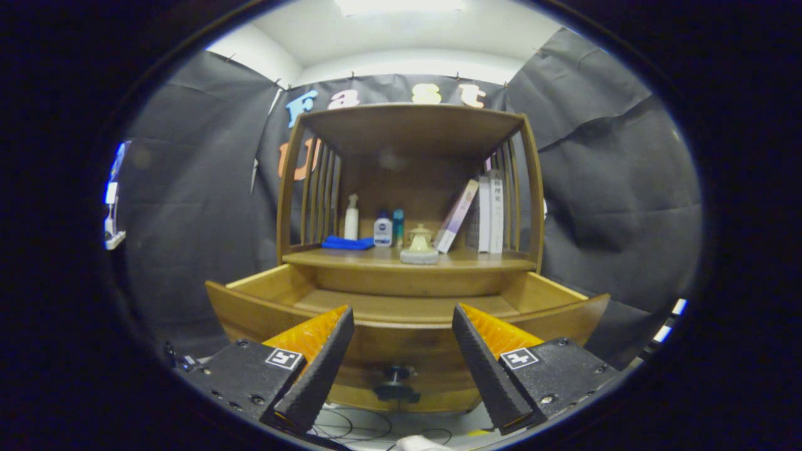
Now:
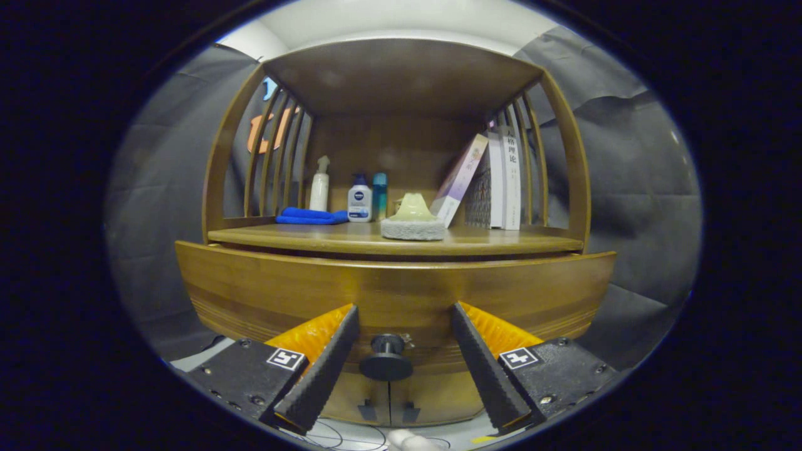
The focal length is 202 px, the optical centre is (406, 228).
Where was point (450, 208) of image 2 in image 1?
[448, 239]
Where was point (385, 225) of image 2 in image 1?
[401, 255]
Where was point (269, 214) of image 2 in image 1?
[315, 241]
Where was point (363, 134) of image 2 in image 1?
[383, 175]
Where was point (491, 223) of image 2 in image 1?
[479, 249]
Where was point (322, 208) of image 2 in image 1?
[354, 236]
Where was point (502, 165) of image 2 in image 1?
[489, 204]
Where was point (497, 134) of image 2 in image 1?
[486, 177]
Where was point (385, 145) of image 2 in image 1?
[402, 184]
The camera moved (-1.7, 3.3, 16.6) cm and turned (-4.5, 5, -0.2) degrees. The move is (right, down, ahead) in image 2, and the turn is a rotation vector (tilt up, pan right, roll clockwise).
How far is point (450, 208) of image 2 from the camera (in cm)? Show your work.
Same point in image 1: (448, 239)
Lens distortion: small
Corrected for the turn = (448, 239) rotated by (4.5, -5, 0.2) degrees = (430, 223)
Parallax in x = 430 - 450 = -20 px
Pixels from centre = 430 - 406 = 24 px
Depth = (focal length · move right - pixels from centre · move ahead) / parallax = (202 · (-1.7) - 24 · 16.6) / (-20) = (-343.4 - 398.4) / (-20) = -741.8 / (-20) = 37.1 cm
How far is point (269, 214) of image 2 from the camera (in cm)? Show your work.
Same point in image 1: (315, 241)
Lens distortion: too large to triangulate
Depth ≈ 35.5 cm
